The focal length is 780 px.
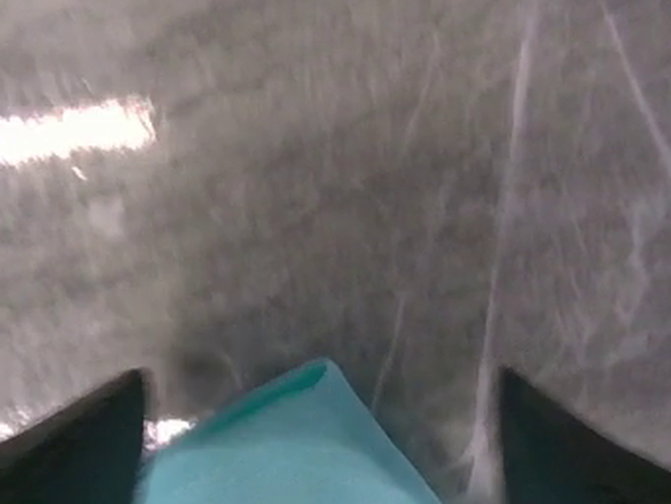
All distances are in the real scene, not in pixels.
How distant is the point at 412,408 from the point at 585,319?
4.0 centimetres

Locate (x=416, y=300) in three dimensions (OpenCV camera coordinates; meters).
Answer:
(0.016, 0.010, 0.156)

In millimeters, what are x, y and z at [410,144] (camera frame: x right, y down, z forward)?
(14, -20, 148)

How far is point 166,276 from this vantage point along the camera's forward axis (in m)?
0.155

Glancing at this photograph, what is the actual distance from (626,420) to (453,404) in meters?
0.037

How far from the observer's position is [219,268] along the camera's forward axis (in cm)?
15.5

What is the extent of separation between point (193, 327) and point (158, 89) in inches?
1.86

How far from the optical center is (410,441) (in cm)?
16.3

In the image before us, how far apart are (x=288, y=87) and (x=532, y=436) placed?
0.251 feet

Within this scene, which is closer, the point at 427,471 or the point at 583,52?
the point at 583,52

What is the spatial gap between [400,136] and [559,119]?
30 mm

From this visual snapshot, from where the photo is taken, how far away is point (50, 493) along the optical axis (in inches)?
3.93

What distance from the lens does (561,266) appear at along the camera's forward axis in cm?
15.4

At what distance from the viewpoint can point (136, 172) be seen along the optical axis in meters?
0.150

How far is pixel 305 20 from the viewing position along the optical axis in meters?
0.143

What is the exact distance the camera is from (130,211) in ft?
0.499

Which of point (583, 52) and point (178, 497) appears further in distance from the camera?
point (178, 497)

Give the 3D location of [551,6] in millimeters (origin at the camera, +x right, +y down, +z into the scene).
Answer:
(39, -45, 142)

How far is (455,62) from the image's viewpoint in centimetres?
14.5

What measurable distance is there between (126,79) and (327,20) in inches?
1.53
